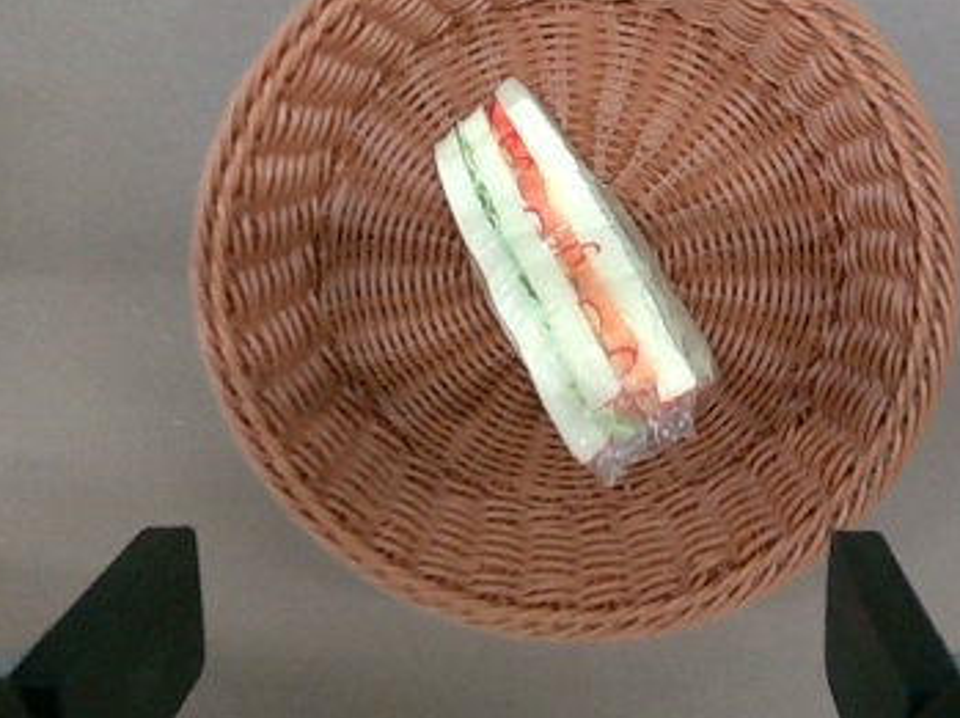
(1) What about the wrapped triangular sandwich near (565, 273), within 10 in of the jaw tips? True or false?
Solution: True
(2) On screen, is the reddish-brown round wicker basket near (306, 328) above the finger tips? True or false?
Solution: True
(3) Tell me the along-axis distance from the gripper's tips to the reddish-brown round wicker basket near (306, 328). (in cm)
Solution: Roughly 28.2 cm
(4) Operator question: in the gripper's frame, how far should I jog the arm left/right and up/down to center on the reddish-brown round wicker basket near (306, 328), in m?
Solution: Left by 0.110 m, down by 0.047 m
